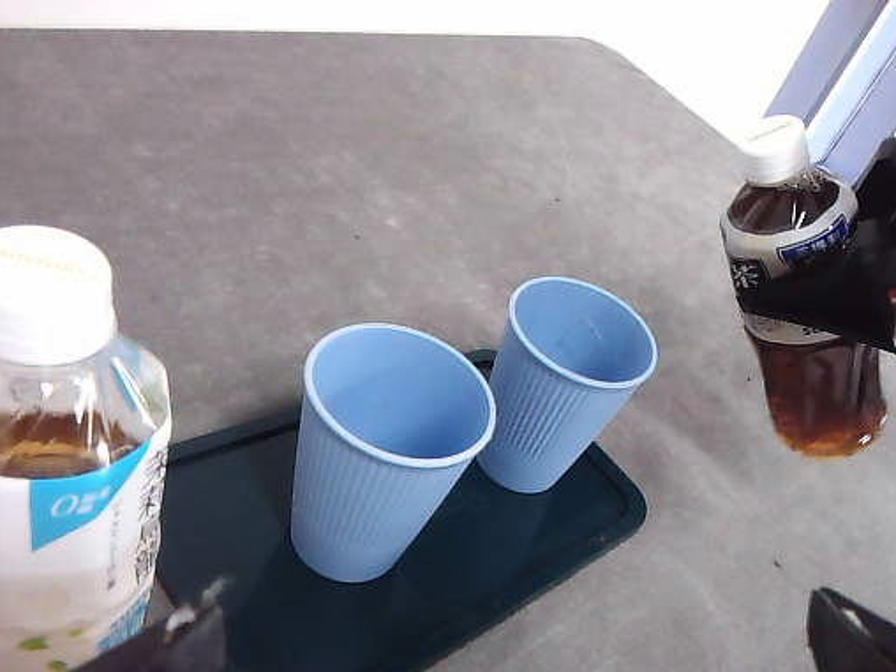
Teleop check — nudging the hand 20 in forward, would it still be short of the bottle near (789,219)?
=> No.
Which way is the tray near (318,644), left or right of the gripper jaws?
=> left
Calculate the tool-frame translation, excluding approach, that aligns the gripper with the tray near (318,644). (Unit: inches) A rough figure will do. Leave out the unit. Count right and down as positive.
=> (-4, 6)
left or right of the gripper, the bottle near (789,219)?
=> right
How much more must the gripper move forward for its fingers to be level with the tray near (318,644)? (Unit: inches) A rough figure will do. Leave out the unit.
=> 8
